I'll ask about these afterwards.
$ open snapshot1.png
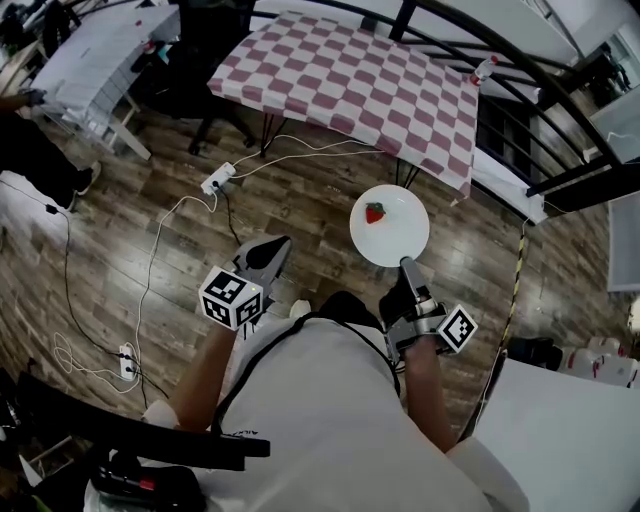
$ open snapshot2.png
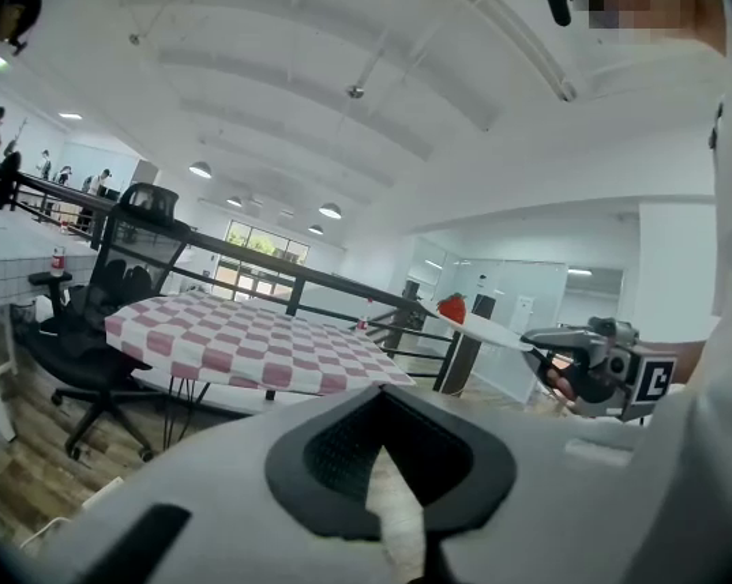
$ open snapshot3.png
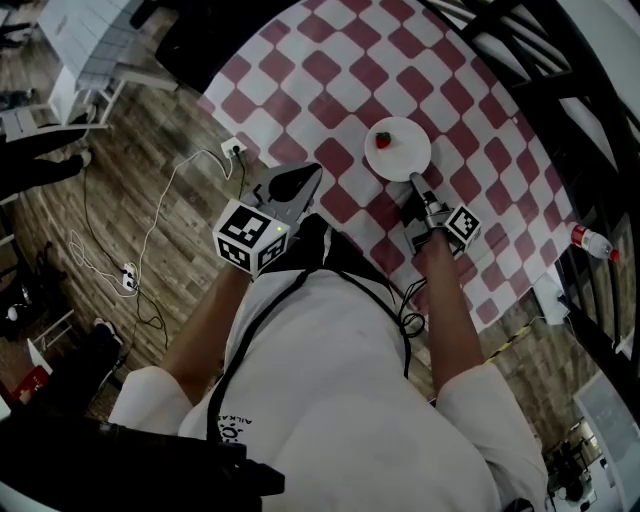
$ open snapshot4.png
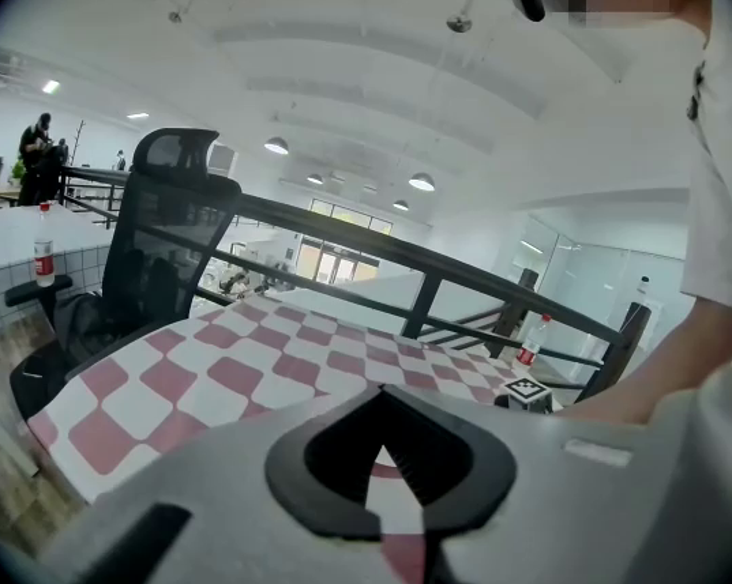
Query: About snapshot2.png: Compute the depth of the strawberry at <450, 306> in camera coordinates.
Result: 0.23 meters.
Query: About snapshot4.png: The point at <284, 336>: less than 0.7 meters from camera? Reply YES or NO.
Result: YES.
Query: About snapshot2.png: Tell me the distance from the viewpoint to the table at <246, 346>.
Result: 0.65 meters.
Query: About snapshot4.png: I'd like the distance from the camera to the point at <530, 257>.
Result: 3.46 meters.
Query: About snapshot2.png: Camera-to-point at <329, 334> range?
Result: 1.12 meters.
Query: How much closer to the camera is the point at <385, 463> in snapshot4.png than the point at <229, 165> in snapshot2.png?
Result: 4.49 meters.
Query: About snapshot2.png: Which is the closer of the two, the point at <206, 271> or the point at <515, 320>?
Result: The point at <515, 320>.
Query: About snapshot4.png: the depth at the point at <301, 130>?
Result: 4.32 meters.
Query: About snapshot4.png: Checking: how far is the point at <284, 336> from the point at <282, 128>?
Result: 6.04 meters.
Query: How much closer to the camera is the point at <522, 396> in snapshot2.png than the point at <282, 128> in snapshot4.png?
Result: 1.44 meters.
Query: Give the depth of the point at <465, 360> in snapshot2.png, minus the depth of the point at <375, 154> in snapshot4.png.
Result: -2.73 meters.
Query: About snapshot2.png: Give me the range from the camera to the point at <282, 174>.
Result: 5.06 meters.
